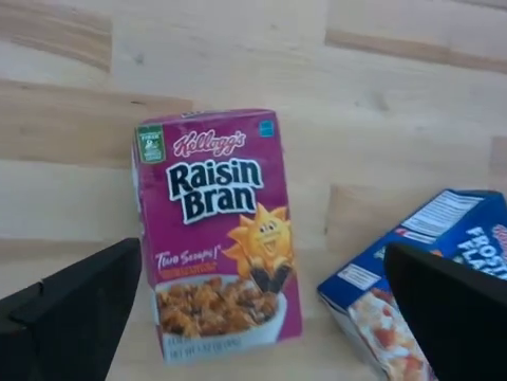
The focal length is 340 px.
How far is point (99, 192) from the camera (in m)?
0.20
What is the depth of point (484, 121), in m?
0.24
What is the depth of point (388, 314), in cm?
19.0
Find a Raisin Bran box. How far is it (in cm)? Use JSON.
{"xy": [214, 233], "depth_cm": 16.9}
